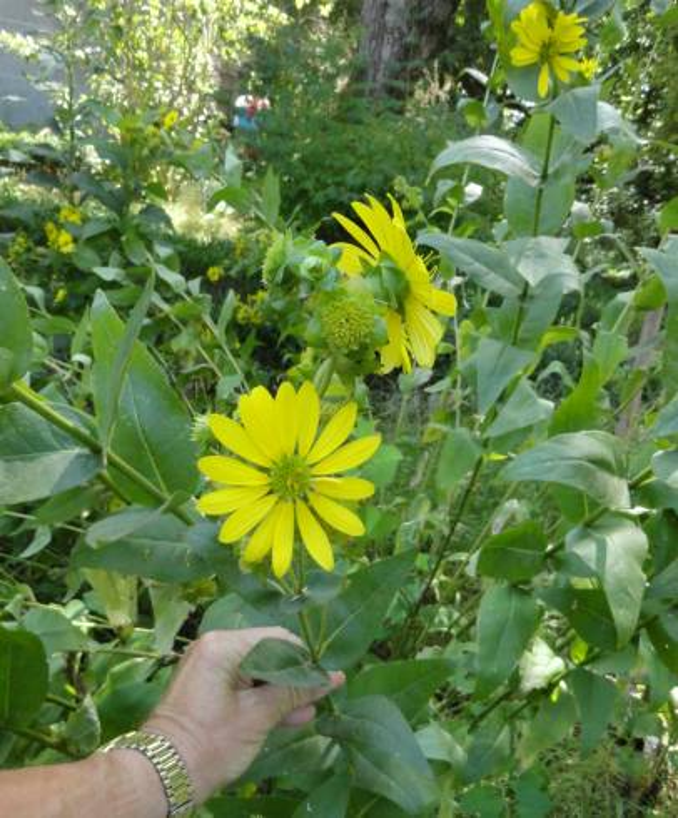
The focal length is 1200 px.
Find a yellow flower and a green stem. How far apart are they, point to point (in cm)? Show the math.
Yellow flower: at (286, 474), depth ≈ 61.9 cm
Green stem: at (92, 446), depth ≈ 64.5 cm
Difference across the image ≈ 10.6 cm
Depth difference = 64.5 − 61.9 = 2.6 cm
Distance = √(difference across the image² + depth difference²) = √(10.6² + 2.6²) = 10.9 cm
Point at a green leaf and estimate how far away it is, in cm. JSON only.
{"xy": [141, 413], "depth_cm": 69.9}
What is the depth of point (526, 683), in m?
0.84
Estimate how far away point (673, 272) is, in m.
0.71
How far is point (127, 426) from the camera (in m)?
0.69
